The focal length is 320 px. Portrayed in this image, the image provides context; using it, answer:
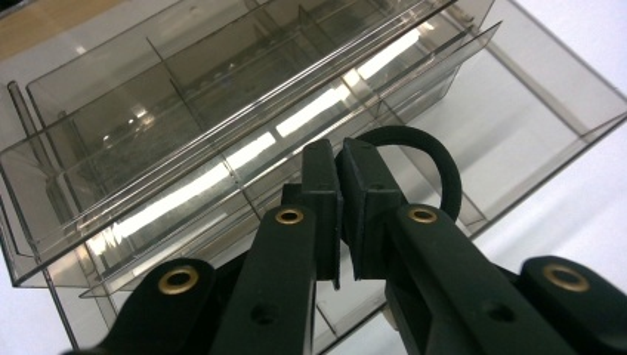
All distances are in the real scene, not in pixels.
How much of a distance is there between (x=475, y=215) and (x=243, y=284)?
0.631ft

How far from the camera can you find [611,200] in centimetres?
20.5

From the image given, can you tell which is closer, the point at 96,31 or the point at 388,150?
the point at 388,150

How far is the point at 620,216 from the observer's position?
7.91 inches

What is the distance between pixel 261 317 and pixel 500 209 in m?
0.203

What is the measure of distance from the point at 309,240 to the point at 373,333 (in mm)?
147

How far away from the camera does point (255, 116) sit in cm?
12.7

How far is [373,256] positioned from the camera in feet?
0.285

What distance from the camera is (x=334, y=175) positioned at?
93 mm

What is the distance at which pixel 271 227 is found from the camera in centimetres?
7.4

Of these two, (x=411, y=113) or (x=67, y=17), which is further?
(x=67, y=17)

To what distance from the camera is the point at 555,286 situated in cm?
5.7

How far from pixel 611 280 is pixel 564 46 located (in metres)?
0.176

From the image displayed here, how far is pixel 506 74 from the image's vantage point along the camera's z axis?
0.803 ft

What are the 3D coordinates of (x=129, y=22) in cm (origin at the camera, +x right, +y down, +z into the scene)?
(-17.2, -14.5, 29.7)

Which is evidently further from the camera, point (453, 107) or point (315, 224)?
point (453, 107)

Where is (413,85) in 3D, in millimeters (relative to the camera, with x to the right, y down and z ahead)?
(58, -54, 186)

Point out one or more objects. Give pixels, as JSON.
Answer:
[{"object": "clear smoky plastic box", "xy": [184, 133]}, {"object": "black ring", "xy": [422, 159]}]
